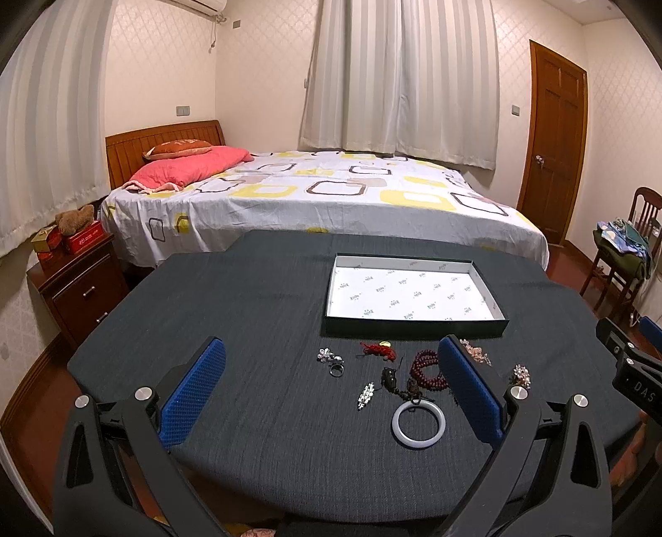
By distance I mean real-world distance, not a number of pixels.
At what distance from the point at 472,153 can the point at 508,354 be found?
2.002 metres

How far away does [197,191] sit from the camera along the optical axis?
39.01 inches

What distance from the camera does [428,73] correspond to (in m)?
1.495

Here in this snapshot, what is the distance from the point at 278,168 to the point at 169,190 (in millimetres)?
636

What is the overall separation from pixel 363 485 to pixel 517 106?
8.722ft

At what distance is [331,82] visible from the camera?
169.2 cm

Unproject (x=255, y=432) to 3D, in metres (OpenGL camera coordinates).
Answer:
(-0.093, -0.200, -0.258)

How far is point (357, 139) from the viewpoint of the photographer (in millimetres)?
1894

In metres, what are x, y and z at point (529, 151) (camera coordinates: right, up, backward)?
(1.827, 1.074, -1.661)

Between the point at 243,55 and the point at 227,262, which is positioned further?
the point at 243,55

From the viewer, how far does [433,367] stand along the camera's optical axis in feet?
1.137

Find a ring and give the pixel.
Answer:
(336, 370)

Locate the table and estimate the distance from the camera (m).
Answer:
(249, 331), 0.408 m

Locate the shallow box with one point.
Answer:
(416, 292)

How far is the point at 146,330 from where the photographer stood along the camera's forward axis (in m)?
0.385

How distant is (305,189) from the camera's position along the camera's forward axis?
95.4 centimetres

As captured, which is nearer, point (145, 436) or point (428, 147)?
point (145, 436)

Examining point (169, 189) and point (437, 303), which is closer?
point (437, 303)

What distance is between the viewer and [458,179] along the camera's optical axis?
155.3 cm

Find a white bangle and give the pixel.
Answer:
(419, 425)

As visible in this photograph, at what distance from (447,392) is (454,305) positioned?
0.207 metres
